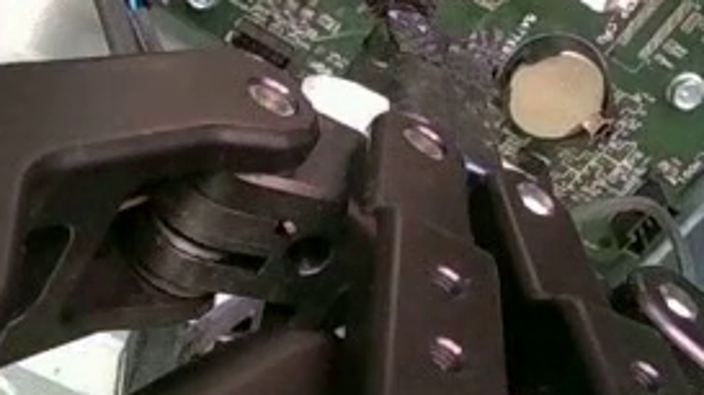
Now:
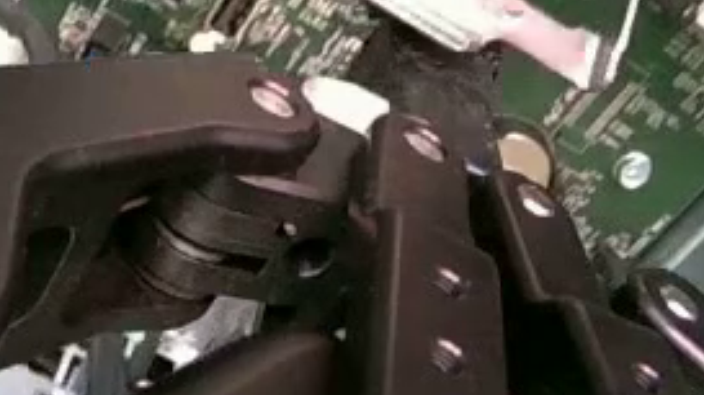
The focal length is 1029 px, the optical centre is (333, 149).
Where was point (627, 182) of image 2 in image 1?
[681, 103]
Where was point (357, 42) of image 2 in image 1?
out of view
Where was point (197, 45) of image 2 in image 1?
out of view
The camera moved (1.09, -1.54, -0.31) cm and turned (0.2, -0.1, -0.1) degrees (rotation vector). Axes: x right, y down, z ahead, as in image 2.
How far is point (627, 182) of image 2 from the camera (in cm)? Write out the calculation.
In image 1: (681, 103)
Lens distortion: small
Without the rotation = (681, 103) rotated by (-0.2, 0.1, 0.1) degrees = (683, 107)
Disparity in y = 107 - 182 = -75 px
Pixels from centre = 107 - 149 = -42 px
Depth = (focal length * move down - pixels from centre * move ahead) / disparity = (1029 * (-1.54) - (-42) * (-0.31)) / (-75) = (-1584.66 - 13.02) / (-75) = -1597.68 / (-75) = 21.3 cm
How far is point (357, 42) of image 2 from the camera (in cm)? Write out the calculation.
In image 1: out of view, so can't triangulate
Depth by eye ≈ 20.2 cm
